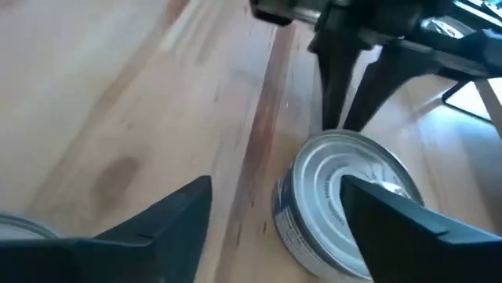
does the can at (339, 153) fall within 0.09 m of gripper tips

yes

